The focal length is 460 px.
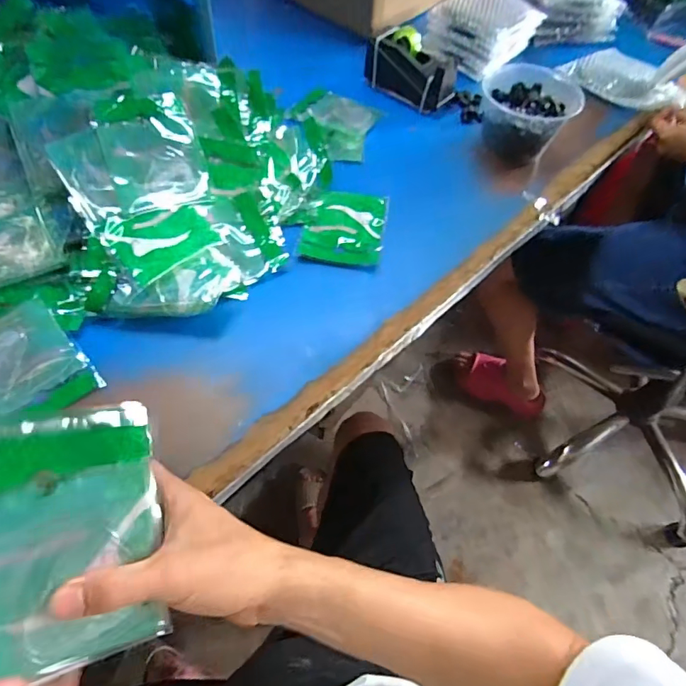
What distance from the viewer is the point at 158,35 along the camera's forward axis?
1.837 feet

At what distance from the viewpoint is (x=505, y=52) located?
816 mm

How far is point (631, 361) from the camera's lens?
33.31 inches

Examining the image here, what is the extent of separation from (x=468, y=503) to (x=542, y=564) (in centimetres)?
20.6

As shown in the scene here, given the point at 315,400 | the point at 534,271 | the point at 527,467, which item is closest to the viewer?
the point at 315,400

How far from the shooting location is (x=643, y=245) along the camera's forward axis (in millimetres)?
815

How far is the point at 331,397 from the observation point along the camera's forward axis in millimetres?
488

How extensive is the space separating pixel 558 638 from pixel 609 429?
0.91m

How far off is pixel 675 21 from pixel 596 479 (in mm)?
1134

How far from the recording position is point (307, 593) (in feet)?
0.97

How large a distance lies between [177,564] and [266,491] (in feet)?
3.19

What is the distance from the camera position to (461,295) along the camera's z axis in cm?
58.3

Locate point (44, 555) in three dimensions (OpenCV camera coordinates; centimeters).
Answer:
(-16.8, 12.0, 25.7)

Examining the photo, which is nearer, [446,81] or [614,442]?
[446,81]

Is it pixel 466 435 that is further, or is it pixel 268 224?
pixel 466 435

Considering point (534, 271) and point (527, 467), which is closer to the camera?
point (534, 271)

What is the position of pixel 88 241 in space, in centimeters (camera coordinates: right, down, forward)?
(-27.5, -11.0, 49.2)

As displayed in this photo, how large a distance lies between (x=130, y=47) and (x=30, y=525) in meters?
0.54

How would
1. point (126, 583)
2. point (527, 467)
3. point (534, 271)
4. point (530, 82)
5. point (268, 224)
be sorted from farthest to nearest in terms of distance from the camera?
point (527, 467) → point (534, 271) → point (530, 82) → point (268, 224) → point (126, 583)

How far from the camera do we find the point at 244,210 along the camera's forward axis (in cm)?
54.4

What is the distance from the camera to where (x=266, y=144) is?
0.57 meters

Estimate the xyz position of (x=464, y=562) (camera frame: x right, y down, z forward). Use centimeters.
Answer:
(28.9, 52.2, 108.7)

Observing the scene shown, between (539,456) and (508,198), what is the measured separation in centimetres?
73.1
